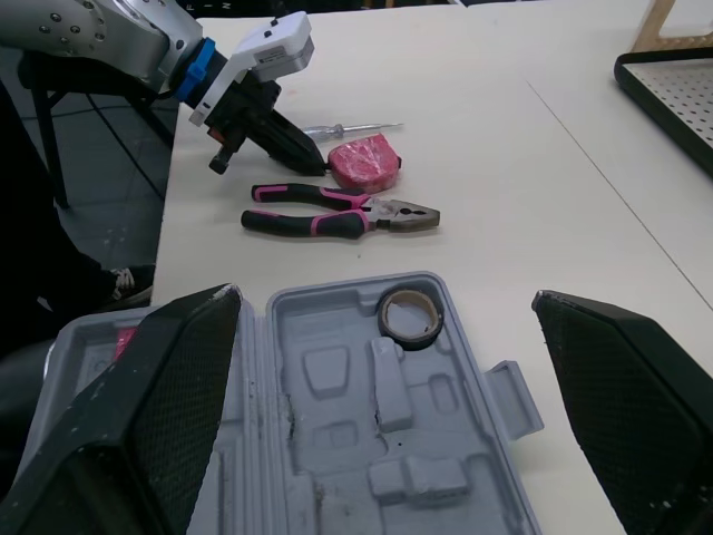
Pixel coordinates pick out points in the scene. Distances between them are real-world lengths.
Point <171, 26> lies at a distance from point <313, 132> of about fourteen centimetres.
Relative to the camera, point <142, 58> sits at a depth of thirty-one centimetres.
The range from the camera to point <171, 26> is thirty-one centimetres.
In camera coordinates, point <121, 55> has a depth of thirty-one centimetres.
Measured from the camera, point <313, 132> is forty-one centimetres away.
